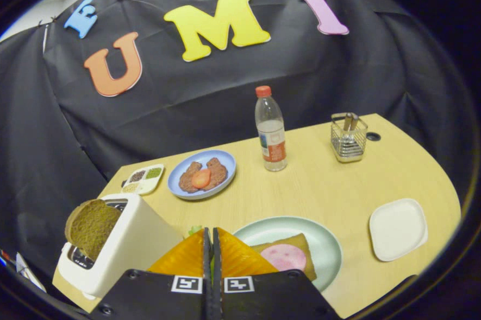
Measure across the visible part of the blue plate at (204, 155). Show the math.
Physical size ≈ 20.9 cm
Edges: (167, 186), (235, 164)
Size in pixels = √((235 - 167)² + (186 - 164)²) = 71 px
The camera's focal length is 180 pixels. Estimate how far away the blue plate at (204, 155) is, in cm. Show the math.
Depth = focal length · physical size / size in pixels = 180 · 20.9 / 71 = 53.0 cm
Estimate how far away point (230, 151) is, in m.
0.588
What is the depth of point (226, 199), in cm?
40.6
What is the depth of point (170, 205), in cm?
44.2
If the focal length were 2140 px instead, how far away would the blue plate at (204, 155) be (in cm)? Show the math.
Depth = focal length · physical size / size in pixels = 2140 · 20.9 / 71 = 629.9 cm
